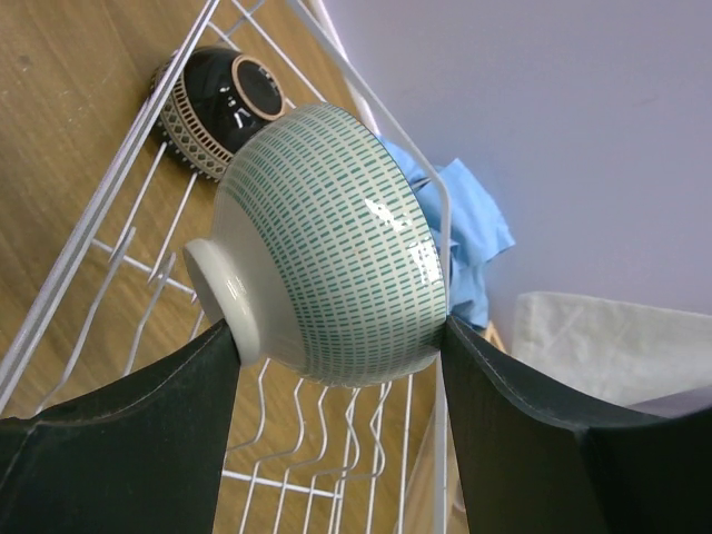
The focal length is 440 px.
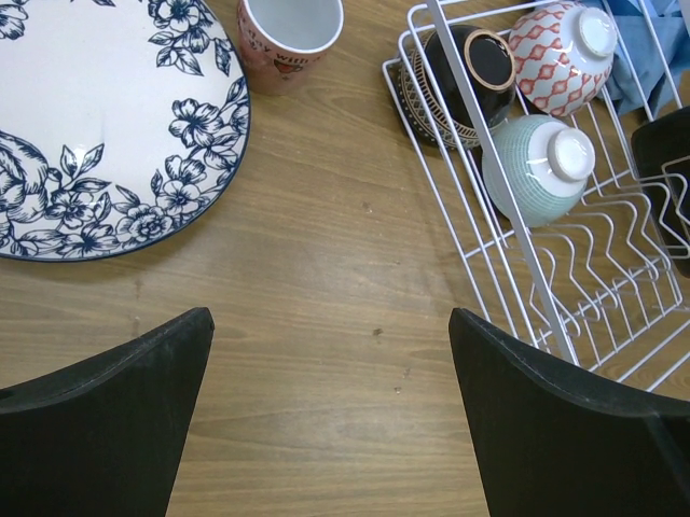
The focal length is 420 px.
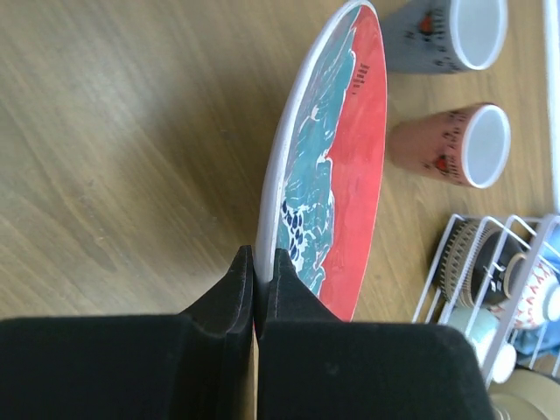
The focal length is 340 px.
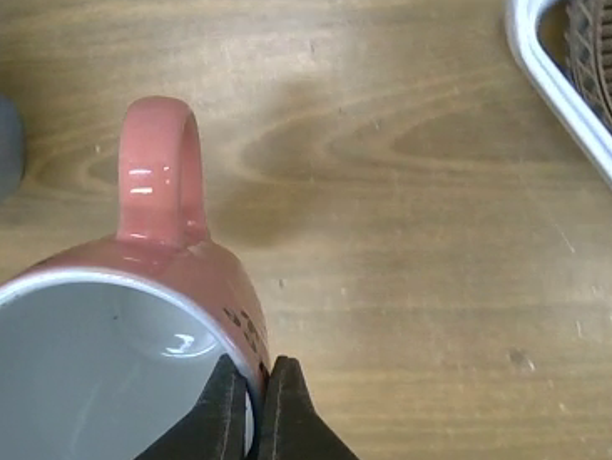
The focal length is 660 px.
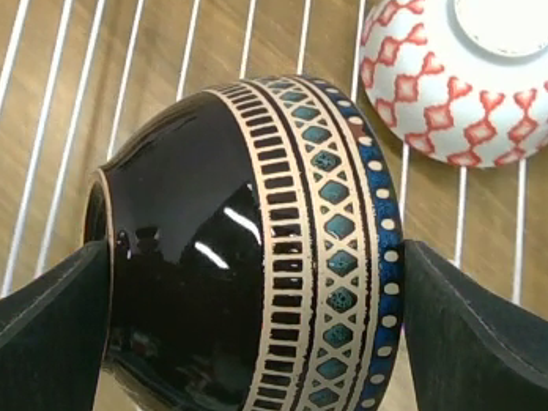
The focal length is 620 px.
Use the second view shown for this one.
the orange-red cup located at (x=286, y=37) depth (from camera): 28.7 cm
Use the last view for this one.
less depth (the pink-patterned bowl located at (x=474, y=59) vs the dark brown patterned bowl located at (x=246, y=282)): the dark brown patterned bowl
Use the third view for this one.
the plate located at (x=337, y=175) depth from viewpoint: 22.1 cm
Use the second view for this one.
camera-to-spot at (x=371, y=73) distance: 39.3 cm
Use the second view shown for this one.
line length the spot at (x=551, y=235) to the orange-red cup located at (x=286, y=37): 33.8 cm
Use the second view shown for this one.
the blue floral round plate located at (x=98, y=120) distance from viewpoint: 26.7 cm
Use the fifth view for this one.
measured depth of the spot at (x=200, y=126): 15.0 cm
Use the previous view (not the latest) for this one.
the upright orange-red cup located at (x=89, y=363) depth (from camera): 16.2 cm
